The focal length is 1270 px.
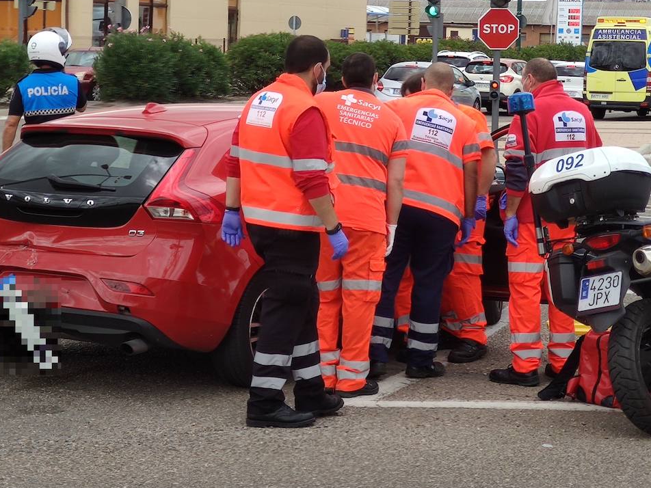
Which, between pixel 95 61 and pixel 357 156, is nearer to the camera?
pixel 357 156

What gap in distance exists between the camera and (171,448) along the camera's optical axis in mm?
5531

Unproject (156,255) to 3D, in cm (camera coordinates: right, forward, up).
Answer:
(-82, 613, -6)

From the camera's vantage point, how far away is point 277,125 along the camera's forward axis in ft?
18.8

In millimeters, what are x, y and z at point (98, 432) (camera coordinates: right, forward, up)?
(-1030, 5760, -857)

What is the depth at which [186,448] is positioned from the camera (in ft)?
18.2

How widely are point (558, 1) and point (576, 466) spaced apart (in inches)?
1761

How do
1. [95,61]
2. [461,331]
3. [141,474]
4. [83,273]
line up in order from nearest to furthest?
[141,474]
[83,273]
[461,331]
[95,61]

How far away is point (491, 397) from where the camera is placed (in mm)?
6666

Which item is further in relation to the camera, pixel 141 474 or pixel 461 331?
pixel 461 331

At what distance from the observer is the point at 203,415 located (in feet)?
20.0

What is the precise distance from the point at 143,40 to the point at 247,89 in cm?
629

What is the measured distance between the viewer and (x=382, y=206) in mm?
6540

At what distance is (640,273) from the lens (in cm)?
591

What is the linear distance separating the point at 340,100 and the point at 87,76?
2504 centimetres

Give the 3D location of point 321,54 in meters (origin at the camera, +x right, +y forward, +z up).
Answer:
(-0.02, 5.95, 0.89)

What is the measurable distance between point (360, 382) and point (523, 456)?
1.34 meters

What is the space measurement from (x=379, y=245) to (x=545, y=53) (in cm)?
4979

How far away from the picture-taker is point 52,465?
526 cm

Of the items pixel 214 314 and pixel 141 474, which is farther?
pixel 214 314

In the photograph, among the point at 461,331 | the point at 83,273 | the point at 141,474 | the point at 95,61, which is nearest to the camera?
the point at 141,474

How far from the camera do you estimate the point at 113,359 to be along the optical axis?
730cm

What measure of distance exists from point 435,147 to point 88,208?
198cm
